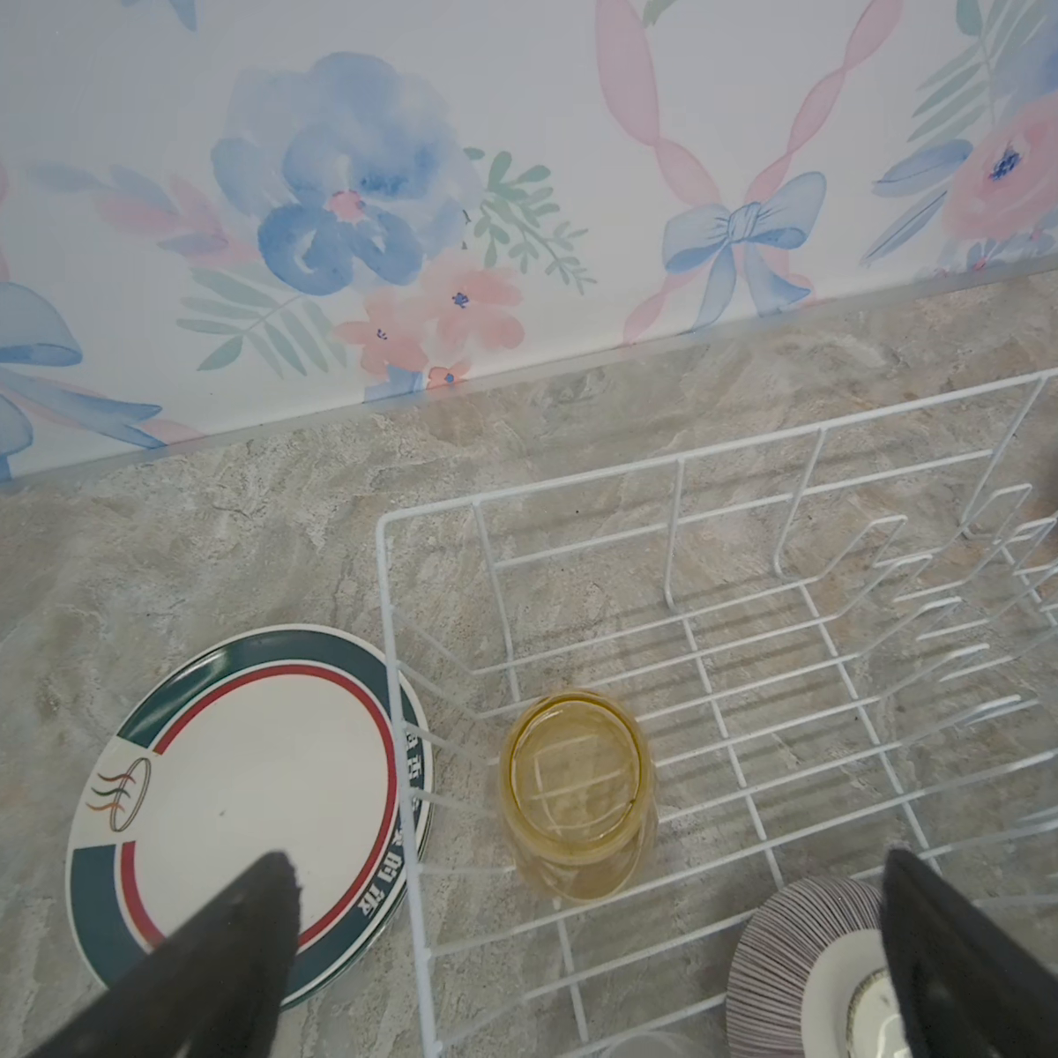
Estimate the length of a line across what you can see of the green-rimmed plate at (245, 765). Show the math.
Physical size ≈ 16.7 cm
Edge pixels: (84, 789), (401, 827)
Size in pixels = √((401 - 84)² + (827 - 789)²) = 319 px
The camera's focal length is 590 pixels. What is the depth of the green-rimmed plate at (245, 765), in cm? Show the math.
Distance from the camera = focal length × physical size / size in pixels = 590 × 16.7 / 319 = 30.9 cm
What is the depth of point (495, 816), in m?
0.334
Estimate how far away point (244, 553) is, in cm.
41.4
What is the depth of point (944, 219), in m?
0.551
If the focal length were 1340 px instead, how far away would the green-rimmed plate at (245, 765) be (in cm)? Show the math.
Distance from the camera = focal length × physical size / size in pixels = 1340 × 16.7 / 319 = 70.2 cm
